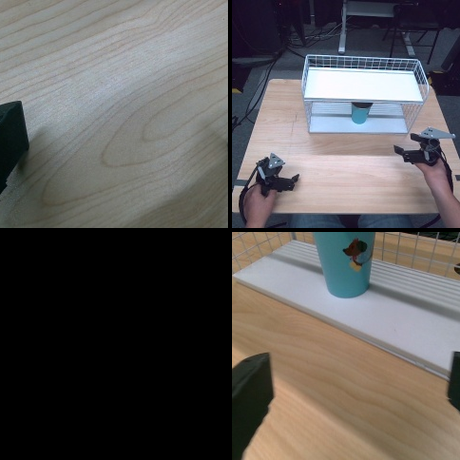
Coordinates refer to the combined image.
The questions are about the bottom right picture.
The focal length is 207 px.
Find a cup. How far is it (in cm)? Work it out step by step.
Position in the image: (345, 261)
Edge pixels: (321, 265), (371, 265)
Size in pixels = 371 - 321 = 50 px
Actual size ≈ 6.6 cm
Distance from the camera = focal length · actual size / size in pixels = 207 · 6.6 / 50 = 27.3 cm
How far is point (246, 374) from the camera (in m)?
0.07
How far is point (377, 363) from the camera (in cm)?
22.9
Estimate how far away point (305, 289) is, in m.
0.33
